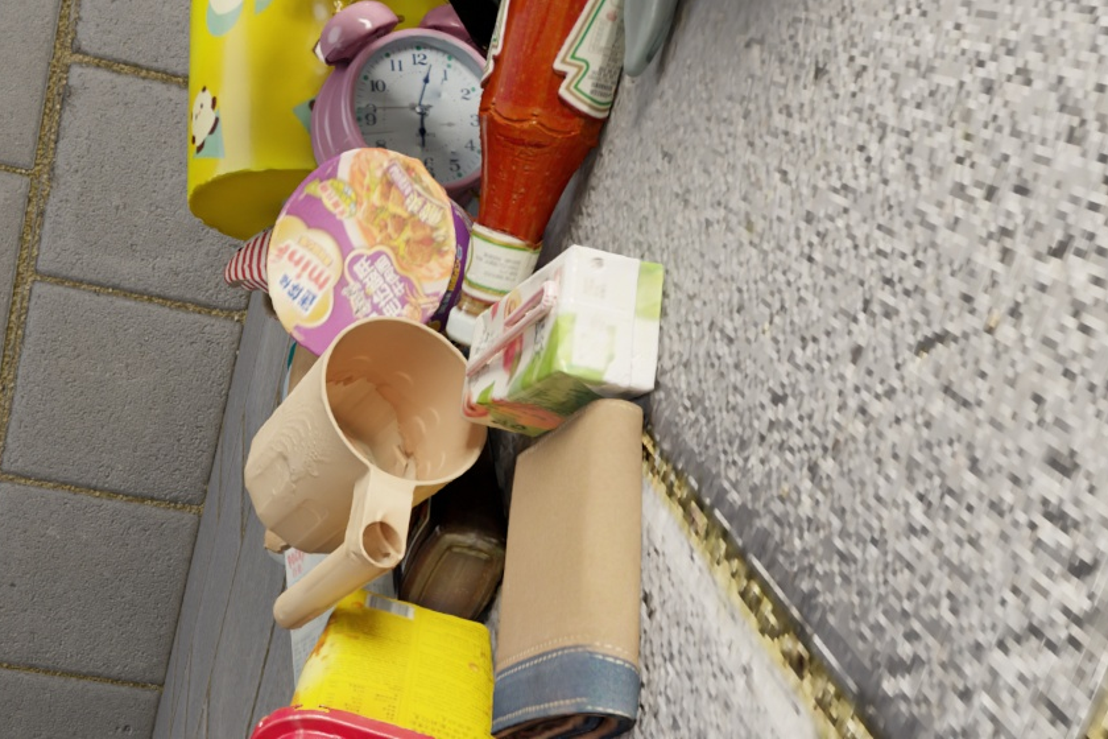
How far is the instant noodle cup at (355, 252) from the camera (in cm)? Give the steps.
Opposite edges: (320, 165), (320, 356)
True size across the line of sight ≈ 10.3 cm
Size in pixels = 356 - 165 = 191 px
Focal length ≈ 1210 px
Distance from the camera = focal length · true size / size in pixels = 1210 · 10.3 / 191 = 65.3 cm
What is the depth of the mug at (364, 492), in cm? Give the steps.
Opposite edges: (464, 362), (273, 611)
True size across the line of sight ≈ 14.7 cm
Size in pixels = √((464 - 273)² + (611 - 362)²) = 314 px
Distance from the camera = focal length · true size / size in pixels = 1210 · 14.7 / 314 = 56.6 cm
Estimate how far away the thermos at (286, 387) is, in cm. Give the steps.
Opposite edges: (289, 347), (278, 556)
True size across the line of sight ≈ 18.2 cm
Size in pixels = √((289 - 278)² + (556 - 347)²) = 209 px
Distance from the camera = focal length · true size / size in pixels = 1210 · 18.2 / 209 = 105.4 cm
